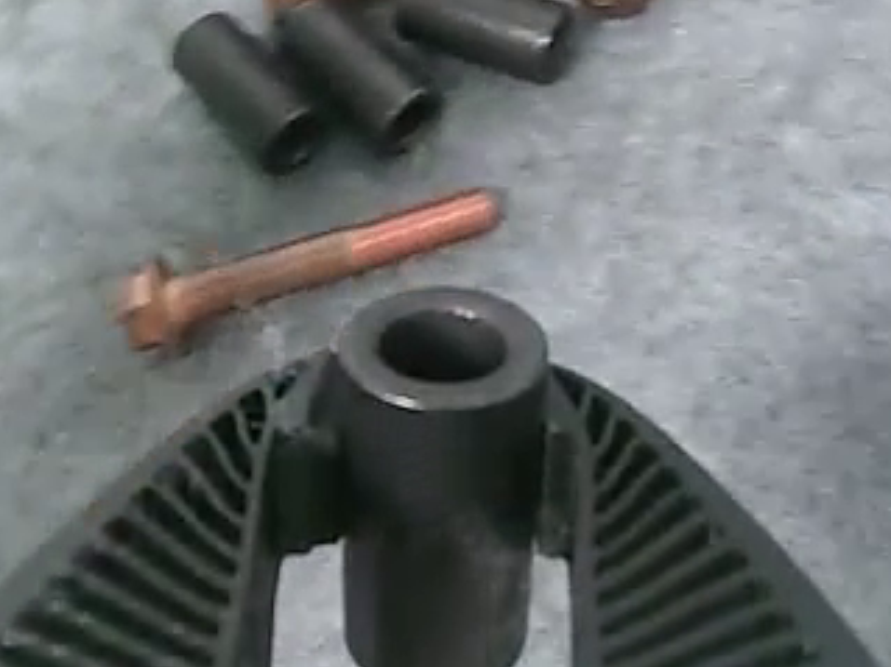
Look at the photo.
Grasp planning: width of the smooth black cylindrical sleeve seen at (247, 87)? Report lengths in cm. 1.9cm
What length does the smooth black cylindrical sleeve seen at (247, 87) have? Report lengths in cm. 3.7cm
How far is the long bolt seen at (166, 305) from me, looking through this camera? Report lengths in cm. 24.1cm
